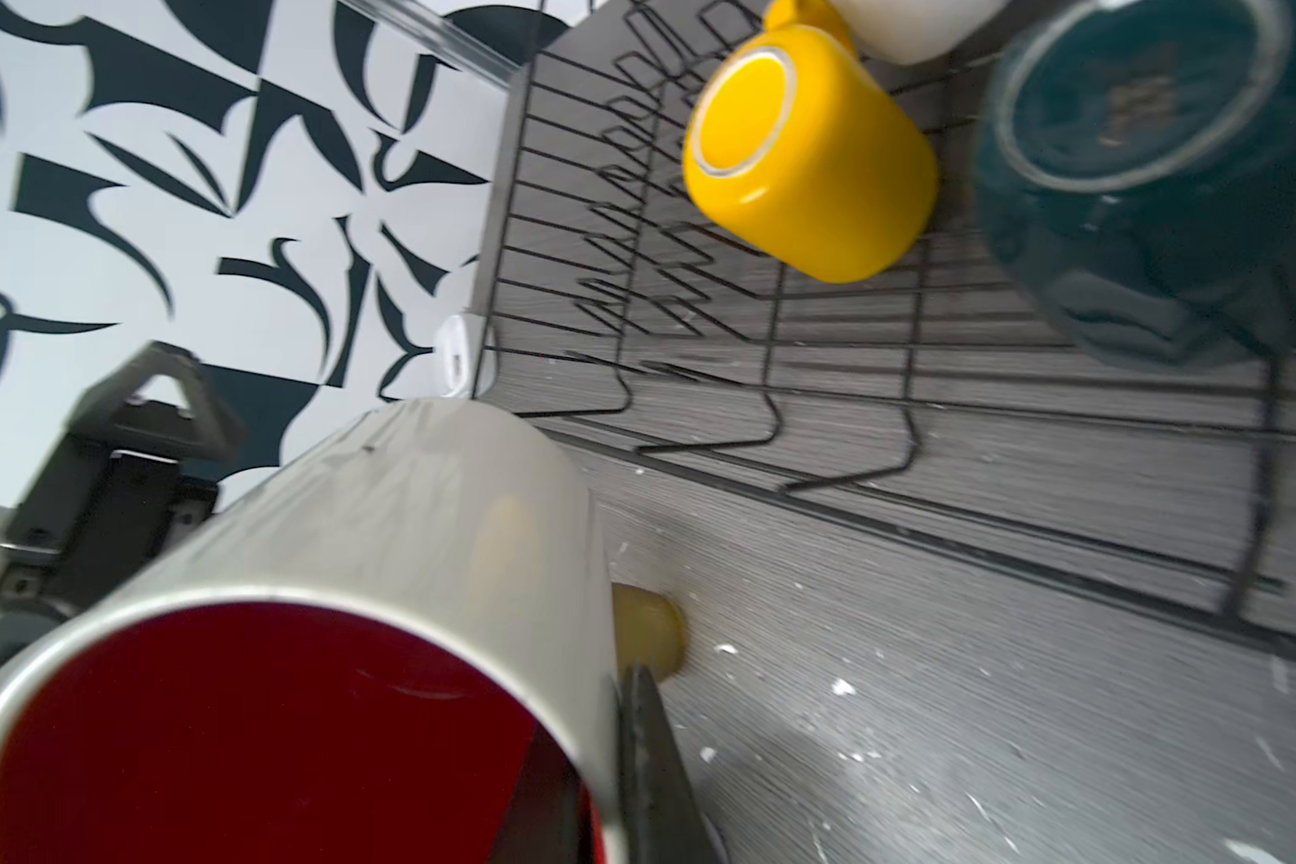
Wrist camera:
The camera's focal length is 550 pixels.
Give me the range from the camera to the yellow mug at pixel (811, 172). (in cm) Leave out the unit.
21.8
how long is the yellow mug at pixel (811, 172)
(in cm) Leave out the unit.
11.8
